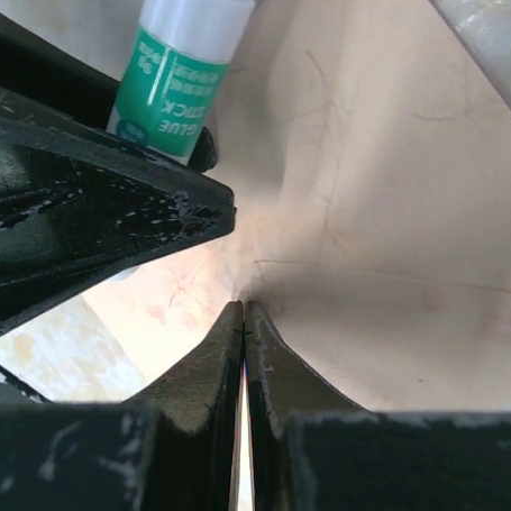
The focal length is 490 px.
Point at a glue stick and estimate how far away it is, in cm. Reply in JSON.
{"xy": [197, 5], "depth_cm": 8.4}
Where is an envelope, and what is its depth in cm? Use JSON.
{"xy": [418, 249], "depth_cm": 11.6}
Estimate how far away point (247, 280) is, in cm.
14.7
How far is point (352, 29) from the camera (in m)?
0.104
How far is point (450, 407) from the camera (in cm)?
12.8
